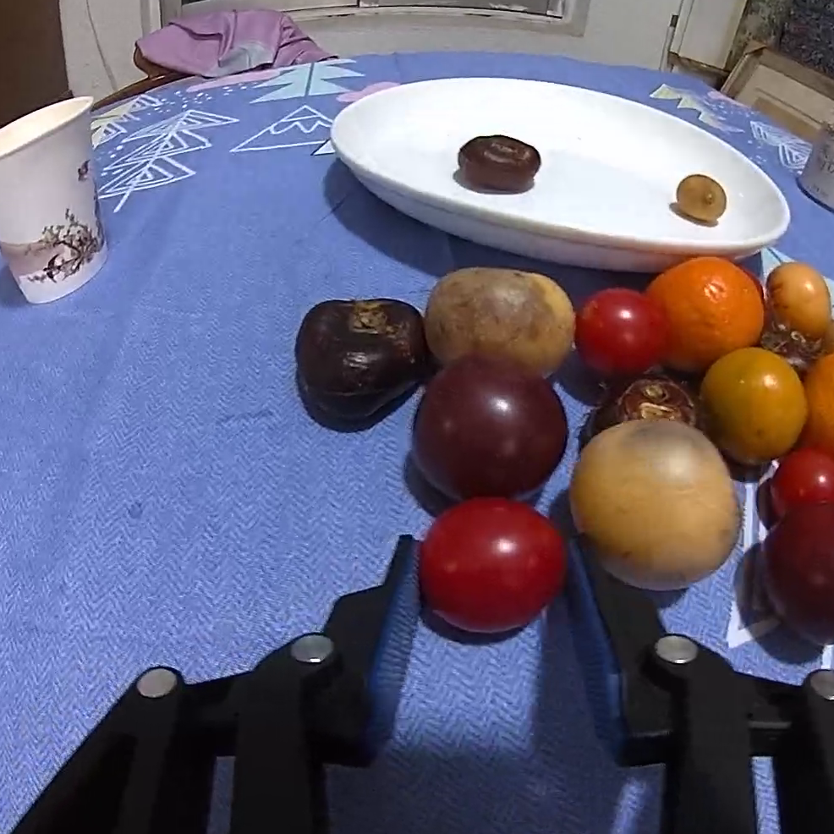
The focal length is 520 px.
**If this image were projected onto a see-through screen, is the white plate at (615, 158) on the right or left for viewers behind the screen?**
left

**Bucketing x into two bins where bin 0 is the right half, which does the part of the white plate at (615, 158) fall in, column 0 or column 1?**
column 0

